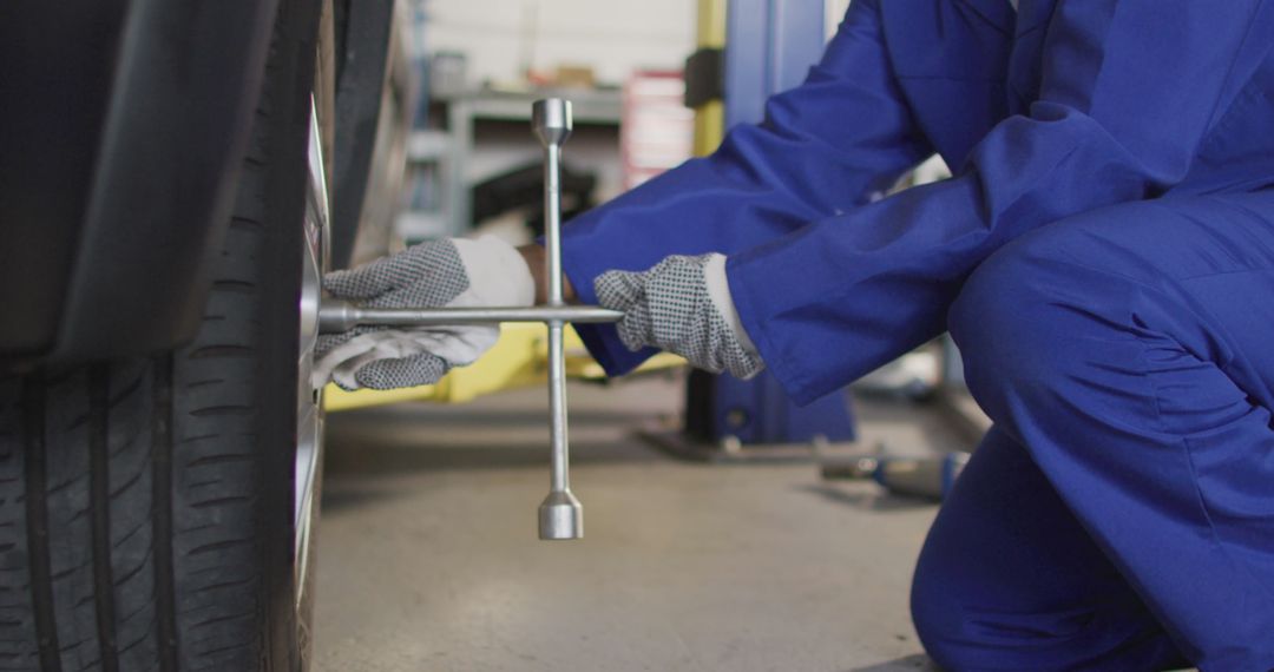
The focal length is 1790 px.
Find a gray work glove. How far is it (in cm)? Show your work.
Location: (422, 290)
Edge pixels: (315, 371), (521, 257)
Span in pixels = sqrt((521 - 315)**2 + (371 - 257)**2) = 235 px
Real span ~ 19.7 cm
Distance from the camera = focal length * real span / span in pixels = 1790 * 19.7 / 235 = 150.1 cm
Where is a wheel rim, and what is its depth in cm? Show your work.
Location: (304, 358)
Edge pixels: (297, 607), (313, 99)
Span in pixels = sqrt((313 - 297)**2 + (607 - 99)**2) = 508 px
Real span ~ 38.4 cm
Distance from the camera = focal length * real span / span in pixels = 1790 * 38.4 / 508 = 135.3 cm
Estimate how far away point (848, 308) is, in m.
1.477
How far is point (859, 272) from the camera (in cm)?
145.3
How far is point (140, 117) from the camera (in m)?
1.012
